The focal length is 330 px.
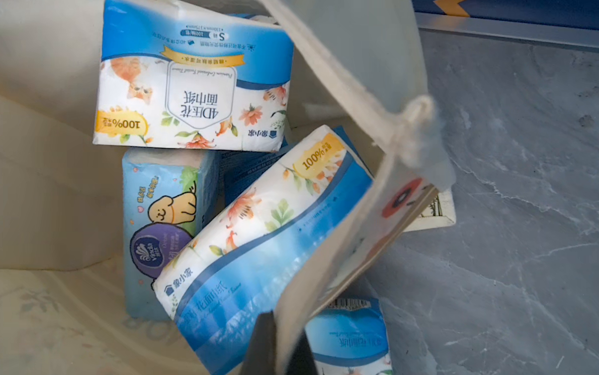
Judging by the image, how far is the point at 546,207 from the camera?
1.139ft

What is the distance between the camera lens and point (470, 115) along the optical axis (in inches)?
14.76

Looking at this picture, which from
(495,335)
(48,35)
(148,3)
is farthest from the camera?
(495,335)

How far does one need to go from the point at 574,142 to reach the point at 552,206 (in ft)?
0.22

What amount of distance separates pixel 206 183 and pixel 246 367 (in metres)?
0.15

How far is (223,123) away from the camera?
194 mm

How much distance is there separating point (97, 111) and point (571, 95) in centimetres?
44.3

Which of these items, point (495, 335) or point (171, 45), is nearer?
point (171, 45)

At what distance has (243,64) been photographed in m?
0.19

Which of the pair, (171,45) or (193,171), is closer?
(171,45)

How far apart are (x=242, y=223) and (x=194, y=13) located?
11.3 centimetres

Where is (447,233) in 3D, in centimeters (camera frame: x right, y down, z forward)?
(14.9, 4.1, 35.7)

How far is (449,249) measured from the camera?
13.93 inches

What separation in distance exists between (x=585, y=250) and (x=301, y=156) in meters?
0.31

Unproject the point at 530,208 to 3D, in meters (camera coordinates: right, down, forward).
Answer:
(0.226, 0.017, 0.349)

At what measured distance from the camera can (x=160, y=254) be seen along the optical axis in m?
0.22

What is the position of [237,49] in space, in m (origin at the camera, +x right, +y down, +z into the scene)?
(-0.037, -0.076, 0.186)

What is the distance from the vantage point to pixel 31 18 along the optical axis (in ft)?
0.64

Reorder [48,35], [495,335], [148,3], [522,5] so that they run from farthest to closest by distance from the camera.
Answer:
[522,5]
[495,335]
[48,35]
[148,3]

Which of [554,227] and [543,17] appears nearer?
[554,227]

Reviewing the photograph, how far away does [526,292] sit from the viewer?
33.7 centimetres

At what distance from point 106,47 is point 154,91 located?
33mm

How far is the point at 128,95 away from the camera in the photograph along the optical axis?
0.18 m
